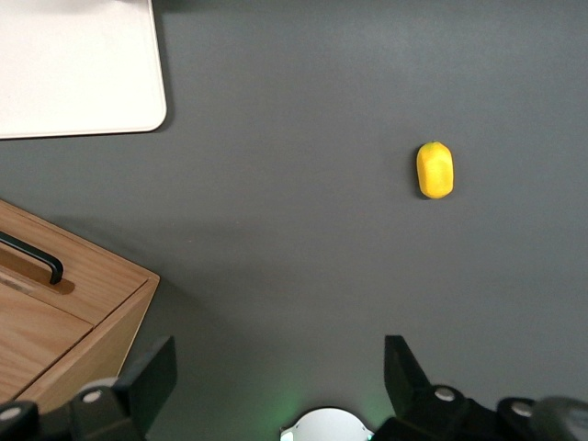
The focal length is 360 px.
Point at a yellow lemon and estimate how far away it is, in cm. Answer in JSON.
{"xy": [434, 169], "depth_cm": 48.7}
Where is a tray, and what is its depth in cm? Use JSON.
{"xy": [74, 64], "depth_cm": 50.7}
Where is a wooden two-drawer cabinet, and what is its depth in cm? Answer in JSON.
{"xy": [55, 311], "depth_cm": 42.6}
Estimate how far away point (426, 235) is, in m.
0.562
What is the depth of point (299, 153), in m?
0.533
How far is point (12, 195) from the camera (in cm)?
57.1
